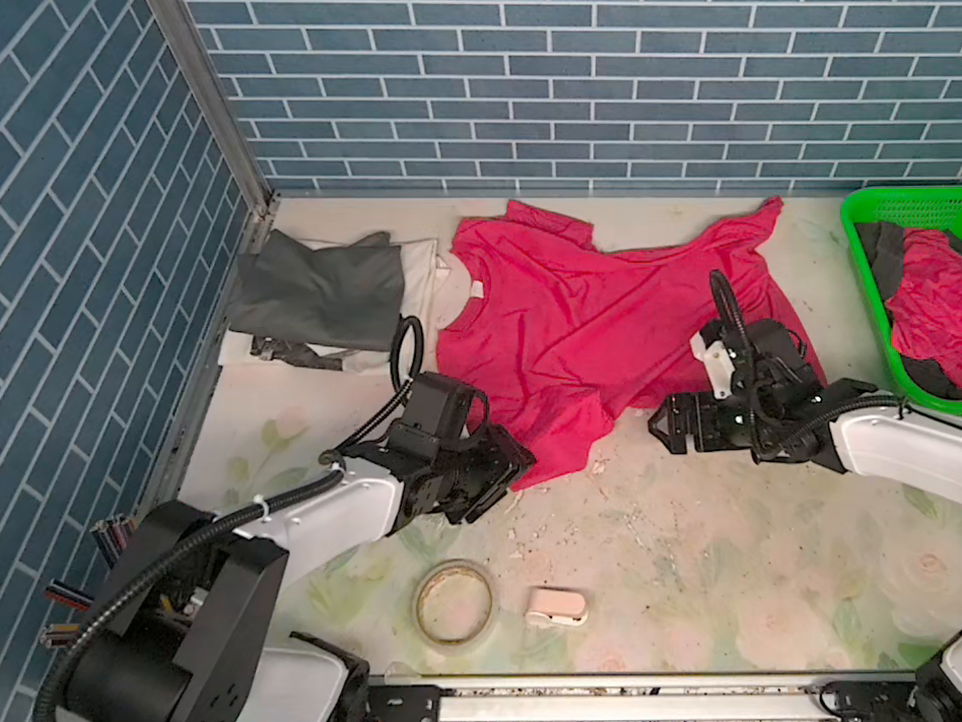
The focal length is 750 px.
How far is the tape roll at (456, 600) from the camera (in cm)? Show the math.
Endpoints: (413, 600), (498, 600)
Physical size ≈ 9.6 cm
Size in pixels = 498 - 413 = 85 px
Distance from the camera = focal length · physical size / size in pixels = 750 · 9.6 / 85 = 84.7 cm
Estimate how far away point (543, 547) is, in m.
0.87
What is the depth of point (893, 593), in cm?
84.3
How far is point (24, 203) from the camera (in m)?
0.75
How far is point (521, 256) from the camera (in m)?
1.13
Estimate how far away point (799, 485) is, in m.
0.93
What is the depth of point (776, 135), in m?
1.18
